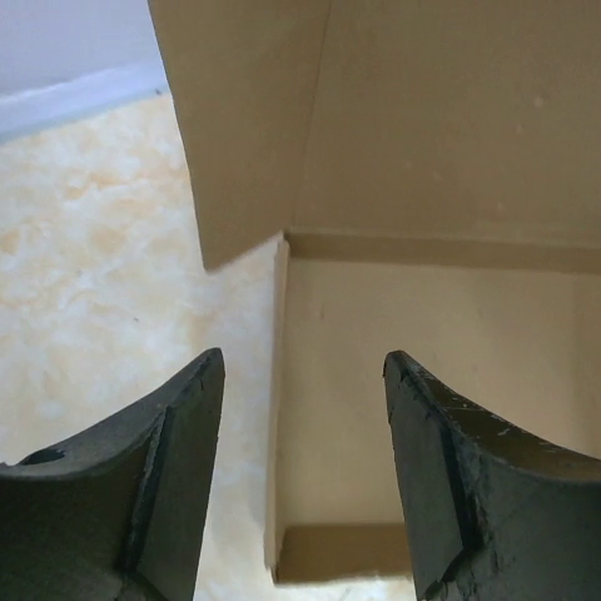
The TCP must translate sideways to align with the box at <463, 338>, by 4.4 inches to the right.
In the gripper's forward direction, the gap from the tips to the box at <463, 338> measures 5.1 inches.
